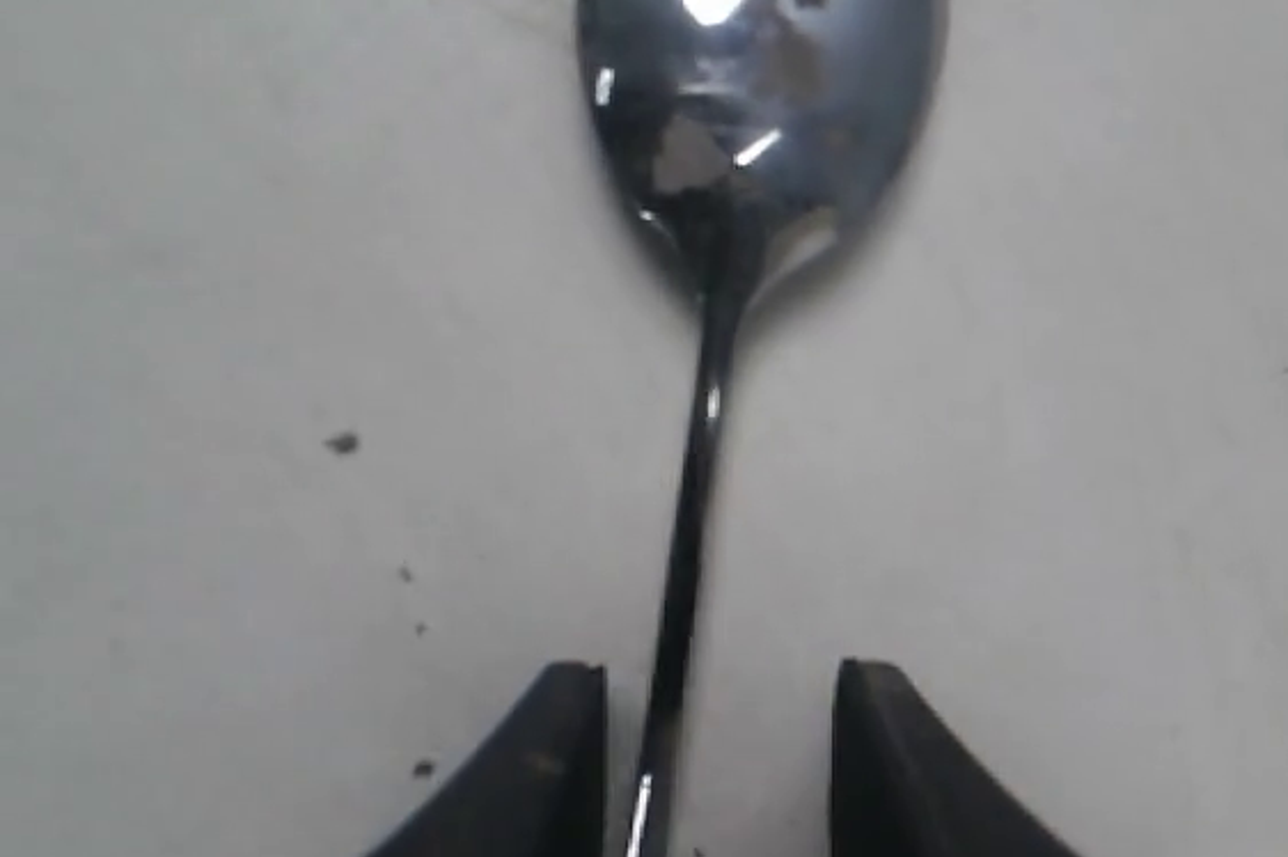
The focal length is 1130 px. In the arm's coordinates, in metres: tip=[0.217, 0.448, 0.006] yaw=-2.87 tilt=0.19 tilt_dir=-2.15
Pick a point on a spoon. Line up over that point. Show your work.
Spoon: pixel (757, 79)
Going straight down, the gripper lands at: (704, 677)
Offset right in the picture ≈ 0.003 m
Offset up in the picture ≈ 0.069 m
Picture right, in the arm's axes = (cos(yaw), sin(yaw)) = (cos(-2.87), sin(-2.87)) = (-0.963, -0.268)
Picture up, in the arm's axes = (-sin(yaw), cos(yaw)) = (0.268, -0.963)
Move = offset right × picture right + offset up × picture up = 0.003 × (-0.963, -0.268) + 0.069 × (0.268, -0.963) = (0.016, -0.067) m
New position = tip + move = (0.217, 0.448) + (0.016, -0.067) = (0.233, 0.381) m
Length of the move = √(0.016² + (-0.067)²) = 0.069 m
Lined up before moving (within 0.02 m)? 0.069 ≥ 0.02, so no
